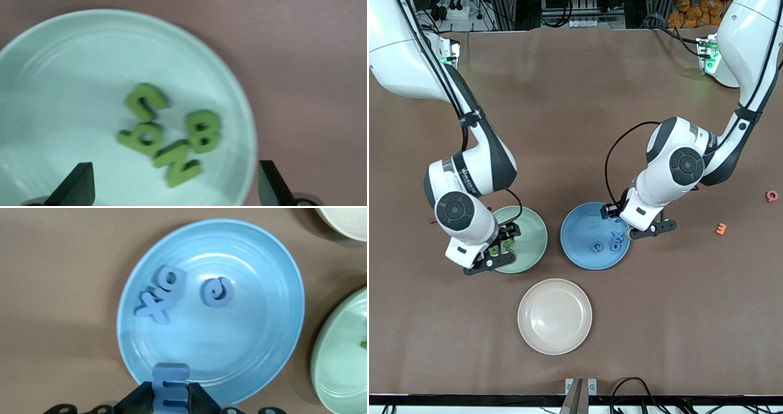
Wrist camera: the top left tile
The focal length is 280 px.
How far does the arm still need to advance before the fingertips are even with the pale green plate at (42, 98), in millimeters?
50 mm
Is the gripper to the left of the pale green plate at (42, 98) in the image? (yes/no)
no
